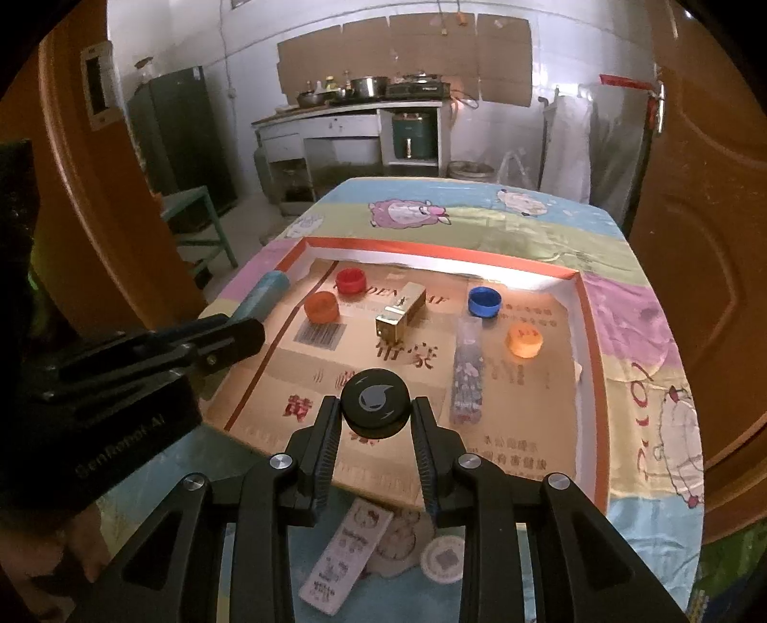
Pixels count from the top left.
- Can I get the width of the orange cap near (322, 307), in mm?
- 31 millimetres
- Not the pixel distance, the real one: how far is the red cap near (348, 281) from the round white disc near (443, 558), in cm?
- 24.7 centimetres
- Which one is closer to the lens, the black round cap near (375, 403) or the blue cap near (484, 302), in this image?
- The black round cap
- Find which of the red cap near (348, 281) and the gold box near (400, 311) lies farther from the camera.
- The red cap
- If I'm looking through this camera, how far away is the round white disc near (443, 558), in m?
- 0.121 metres
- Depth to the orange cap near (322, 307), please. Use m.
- 0.254 metres
